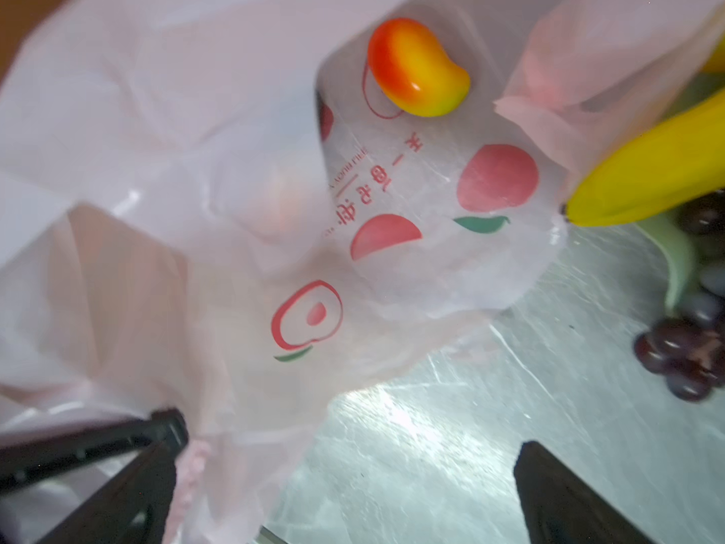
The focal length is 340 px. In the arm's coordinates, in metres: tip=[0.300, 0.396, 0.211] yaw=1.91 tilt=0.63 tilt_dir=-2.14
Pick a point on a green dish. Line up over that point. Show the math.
Green dish: at (678, 265)
Where the gripper would land: (444, 336)
Gap right in the image ~ 0.121 m
Gap up in the image ~ 0.051 m
Image right, in the arm's axes = (cos(yaw), sin(yaw)) = (cos(1.91), sin(1.91)) = (-0.333, 0.943)
Image up, in the arm's axes = (-sin(yaw), cos(yaw)) = (-0.943, -0.333)
Move = gap right * image right + gap up * image up = 0.121 * (-0.333, 0.943) + 0.051 * (-0.943, -0.333) = (-0.088, 0.097) m
New position = tip + move = (0.300, 0.396) + (-0.088, 0.097) = (0.212, 0.493) m
Distance to move = sqrt((-0.088)**2 + 0.097**2) = 0.131 m
Lined up before the move (within 0.02 m)? 0.131 >= 0.02, so no
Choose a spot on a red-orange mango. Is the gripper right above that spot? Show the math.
Red-orange mango: at (419, 67)
Where the gripper would land: (444, 336)
Gap right in the image ~ -0.009 m
Gap up in the image ~ 0.184 m
Image right, in the arm's axes = (cos(yaw), sin(yaw)) = (cos(1.91), sin(1.91)) = (-0.333, 0.943)
Image up, in the arm's axes = (-sin(yaw), cos(yaw)) = (-0.943, -0.333)
Move = gap right * image right + gap up * image up = -0.009 * (-0.333, 0.943) + 0.184 * (-0.943, -0.333) = (-0.171, -0.070) m
New position = tip + move = (0.300, 0.396) + (-0.171, -0.070) = (0.129, 0.326) m
Distance to move = sqrt((-0.171)**2 + (-0.070)**2) = 0.185 m
Lined up (within 0.02 m)? 0.185 >= 0.02, so no
